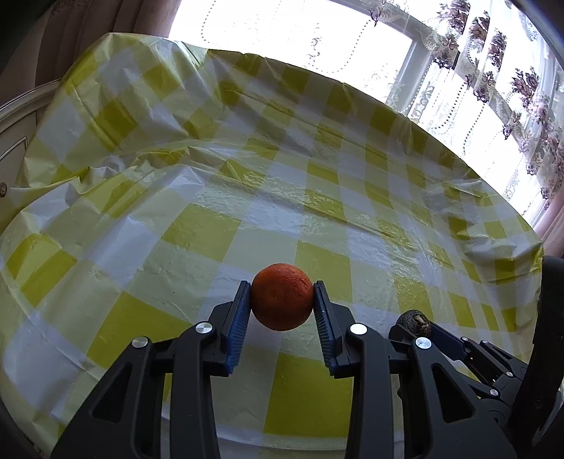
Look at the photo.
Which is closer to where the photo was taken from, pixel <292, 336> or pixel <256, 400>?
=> The nearer one is pixel <256, 400>.
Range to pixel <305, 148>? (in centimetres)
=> I'd estimate 38.2 cm.
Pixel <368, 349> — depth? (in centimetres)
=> Somewhere near 6.2 cm.
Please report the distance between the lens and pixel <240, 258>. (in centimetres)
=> The depth is 17.3 cm.
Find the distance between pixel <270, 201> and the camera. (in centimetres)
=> The camera is 24.4 cm from pixel <270, 201>.
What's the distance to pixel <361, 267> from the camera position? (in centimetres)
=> Depth: 21.0 cm.
